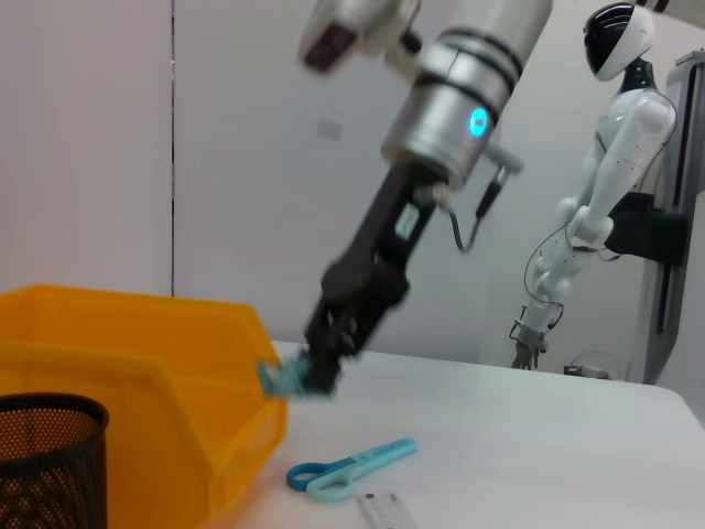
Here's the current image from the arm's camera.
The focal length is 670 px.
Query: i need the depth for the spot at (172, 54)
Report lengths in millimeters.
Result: 813 mm from the camera.
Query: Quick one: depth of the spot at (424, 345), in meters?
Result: About 0.828 m from the camera.
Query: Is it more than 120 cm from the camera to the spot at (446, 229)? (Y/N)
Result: N
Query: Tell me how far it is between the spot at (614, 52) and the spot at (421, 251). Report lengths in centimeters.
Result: They're about 133.1 cm apart.
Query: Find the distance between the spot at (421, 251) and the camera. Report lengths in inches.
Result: The depth is 31.8 in.
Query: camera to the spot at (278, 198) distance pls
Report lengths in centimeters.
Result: The spot at (278, 198) sits about 82.1 cm away.
